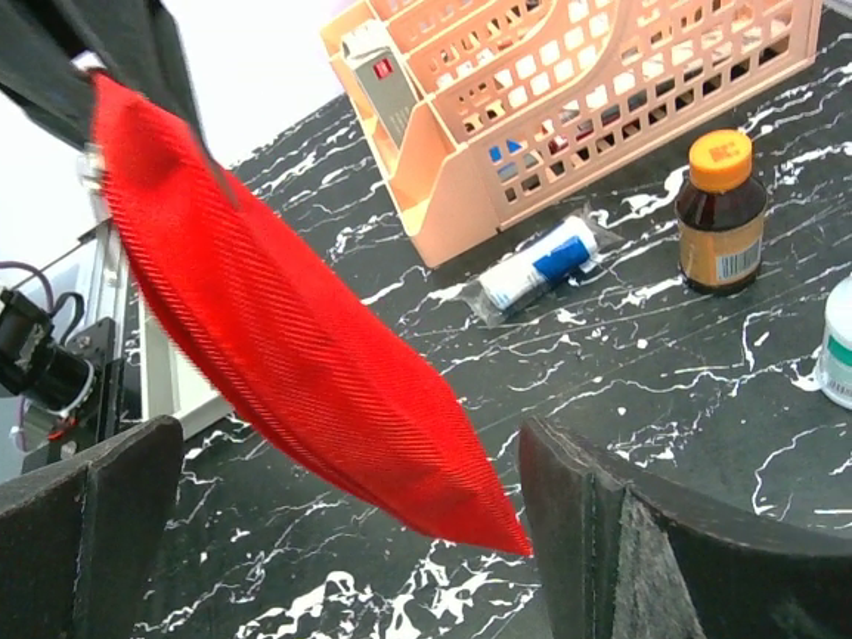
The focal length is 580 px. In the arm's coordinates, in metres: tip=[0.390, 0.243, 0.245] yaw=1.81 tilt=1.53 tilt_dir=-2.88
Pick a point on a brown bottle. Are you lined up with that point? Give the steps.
Brown bottle: at (722, 199)
Spot straight below the gripper: (349, 424)
Offset right in the image ≈ 0.148 m
Offset up in the image ≈ 0.173 m
Image right, in the arm's axes = (cos(yaw), sin(yaw)) = (cos(1.81), sin(1.81)) = (-0.237, 0.972)
Image up, in the arm's axes = (-sin(yaw), cos(yaw)) = (-0.972, -0.237)
Move = offset right * image right + offset up * image up = 0.148 * (-0.237, 0.972) + 0.173 * (-0.972, -0.237) = (-0.203, 0.103) m
New position = tip + move = (0.390, 0.243) + (-0.203, 0.103) = (0.187, 0.346) m
Distance to move = sqrt((-0.203)^2 + 0.103^2) = 0.228 m
Lined up (within 0.02 m)? 0.228 >= 0.02, so no
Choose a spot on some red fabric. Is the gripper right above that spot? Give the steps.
Red fabric: at (309, 368)
Spot straight below the gripper: (349, 424)
Offset right in the image ≈ 0.002 m
Offset up in the image ≈ 0.003 m
Image right, in the arm's axes = (cos(yaw), sin(yaw)) = (cos(1.81), sin(1.81)) = (-0.237, 0.972)
Image up, in the arm's axes = (-sin(yaw), cos(yaw)) = (-0.972, -0.237)
Move = offset right * image right + offset up * image up = 0.002 * (-0.237, 0.972) + 0.003 * (-0.972, -0.237) = (-0.003, 0.001) m
New position = tip + move = (0.390, 0.243) + (-0.003, 0.001) = (0.387, 0.244) m
Distance to move = sqrt((-0.003)^2 + 0.001^2) = 0.003 m
Lined up (within 0.02 m)? 0.003 < 0.02, so yes
